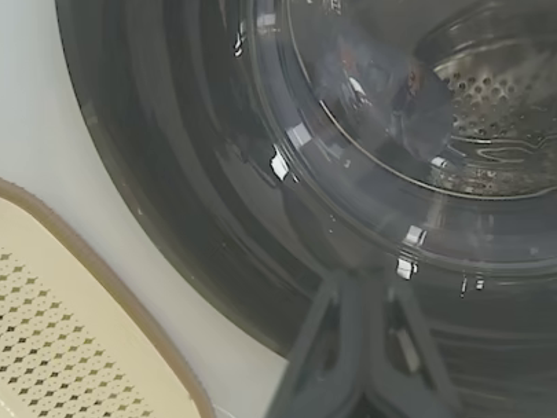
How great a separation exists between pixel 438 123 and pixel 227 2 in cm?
14.0

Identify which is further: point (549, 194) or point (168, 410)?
point (168, 410)

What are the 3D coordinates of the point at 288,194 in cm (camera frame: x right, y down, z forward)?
(0.7, -0.8, 40.2)

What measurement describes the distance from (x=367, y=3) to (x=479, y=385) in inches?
9.48

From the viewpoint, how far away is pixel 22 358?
534 mm

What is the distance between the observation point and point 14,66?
1.424 feet

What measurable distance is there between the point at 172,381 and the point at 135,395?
32mm

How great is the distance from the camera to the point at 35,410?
0.549 m

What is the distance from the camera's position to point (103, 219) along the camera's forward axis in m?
0.480

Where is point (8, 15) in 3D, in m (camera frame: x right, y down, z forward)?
(-0.158, -0.115, 0.416)

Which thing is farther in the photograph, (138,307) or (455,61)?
(138,307)

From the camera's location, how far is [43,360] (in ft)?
1.745

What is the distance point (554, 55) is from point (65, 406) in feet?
1.429

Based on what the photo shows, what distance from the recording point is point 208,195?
40.1 centimetres

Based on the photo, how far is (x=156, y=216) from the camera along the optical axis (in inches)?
16.22

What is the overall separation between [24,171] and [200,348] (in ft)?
0.581

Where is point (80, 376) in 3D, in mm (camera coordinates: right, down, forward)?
(-143, 124, 530)

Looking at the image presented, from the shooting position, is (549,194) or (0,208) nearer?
(549,194)

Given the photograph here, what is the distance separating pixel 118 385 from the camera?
1.726ft

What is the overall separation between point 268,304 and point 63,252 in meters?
0.159

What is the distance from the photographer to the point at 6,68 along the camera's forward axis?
0.437 m
